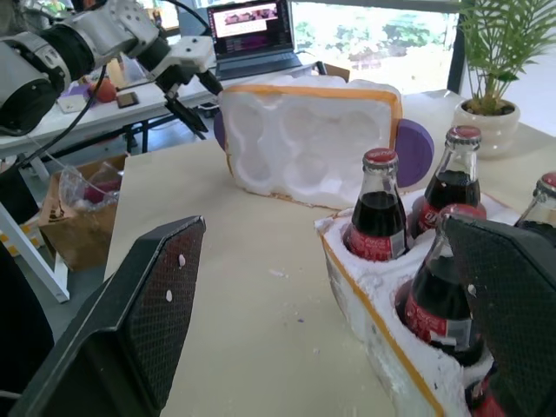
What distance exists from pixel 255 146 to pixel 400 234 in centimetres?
28.7

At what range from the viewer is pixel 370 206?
11.34 inches

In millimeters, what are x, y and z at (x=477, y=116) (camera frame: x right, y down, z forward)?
(349, -155, 582)

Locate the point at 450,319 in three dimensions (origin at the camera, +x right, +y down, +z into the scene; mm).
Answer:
(113, 72, 218)

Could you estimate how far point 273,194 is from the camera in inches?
22.13

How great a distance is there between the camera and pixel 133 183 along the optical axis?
0.683m

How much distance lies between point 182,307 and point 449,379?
0.193m

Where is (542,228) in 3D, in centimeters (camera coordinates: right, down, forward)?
(18.1, 1.5, 22.7)

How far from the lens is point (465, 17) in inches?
21.89

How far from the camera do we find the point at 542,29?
0.492 m

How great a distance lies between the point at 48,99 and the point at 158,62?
0.152 m

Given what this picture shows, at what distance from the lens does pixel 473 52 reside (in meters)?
0.542

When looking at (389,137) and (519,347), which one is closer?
(519,347)

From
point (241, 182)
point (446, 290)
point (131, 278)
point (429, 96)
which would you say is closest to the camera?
point (131, 278)

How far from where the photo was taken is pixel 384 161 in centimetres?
27.3

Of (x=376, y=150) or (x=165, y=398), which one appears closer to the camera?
(x=165, y=398)

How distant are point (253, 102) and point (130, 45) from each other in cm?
16.7

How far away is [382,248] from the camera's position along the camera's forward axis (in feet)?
0.959

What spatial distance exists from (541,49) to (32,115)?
0.727m

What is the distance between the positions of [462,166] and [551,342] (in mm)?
274

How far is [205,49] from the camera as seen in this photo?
1.520ft

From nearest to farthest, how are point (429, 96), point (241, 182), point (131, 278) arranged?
1. point (131, 278)
2. point (241, 182)
3. point (429, 96)

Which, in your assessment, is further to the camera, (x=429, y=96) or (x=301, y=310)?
(x=429, y=96)
